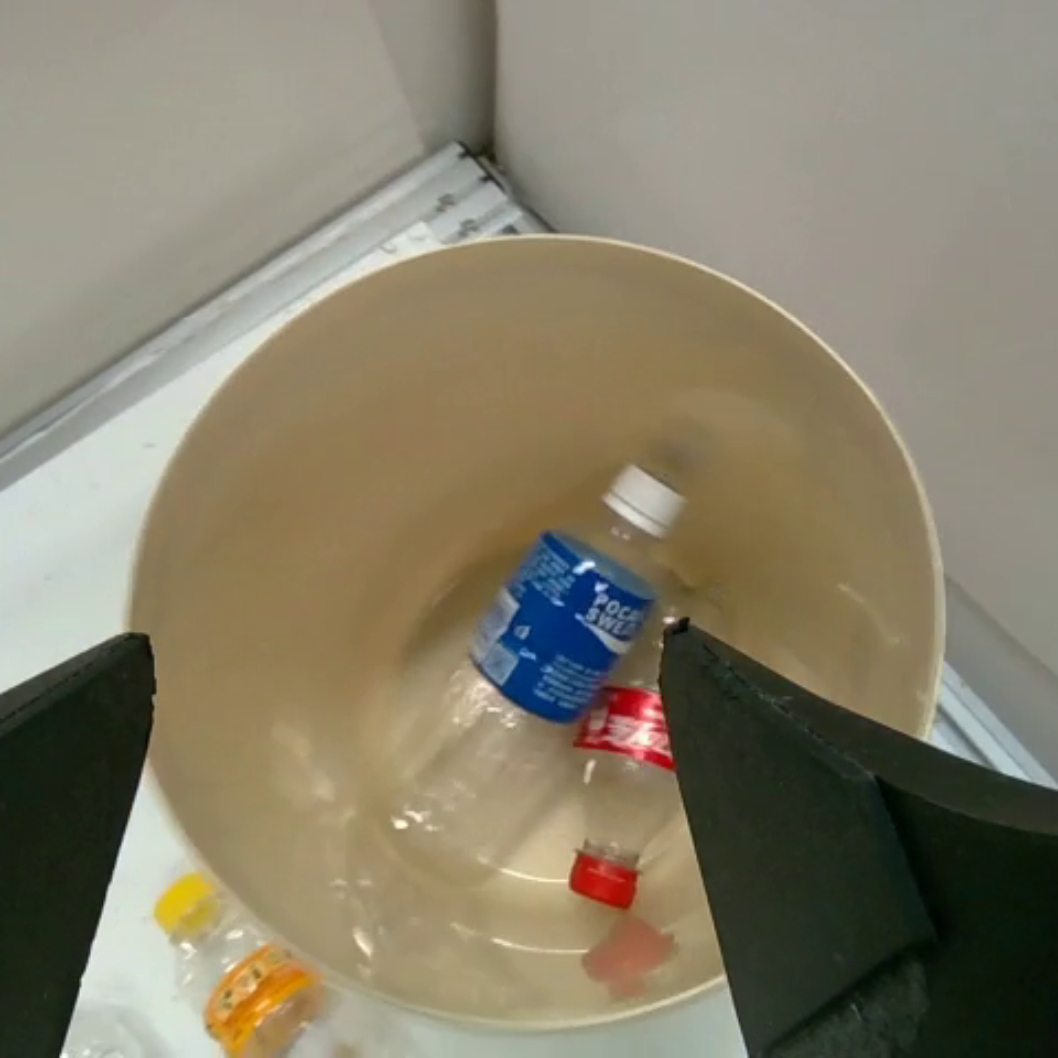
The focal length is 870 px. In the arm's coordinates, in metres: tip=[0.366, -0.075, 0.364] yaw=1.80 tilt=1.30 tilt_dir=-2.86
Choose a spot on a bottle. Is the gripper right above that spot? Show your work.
Bottle: at (552, 633)
Where the gripper would land: (564, 830)
Offset right in the picture ≈ 0.008 m
Offset up in the picture ≈ 0.072 m
Picture right, in the arm's axes = (cos(yaw), sin(yaw)) = (cos(1.80), sin(1.80)) = (-0.227, 0.974)
Picture up, in the arm's axes = (-sin(yaw), cos(yaw)) = (-0.974, -0.227)
Move = offset right · picture right + offset up · picture up = 0.008 · (-0.227, 0.974) + 0.072 · (-0.974, -0.227) = (-0.072, -0.009) m
Target = tip + move = (0.366, -0.075) + (-0.072, -0.009) = (0.294, -0.084) m
Length of the move = √((-0.072)² + (-0.009)²) = 0.073 m
Lined up (within 0.02 m)? 0.073 ≥ 0.02, so no
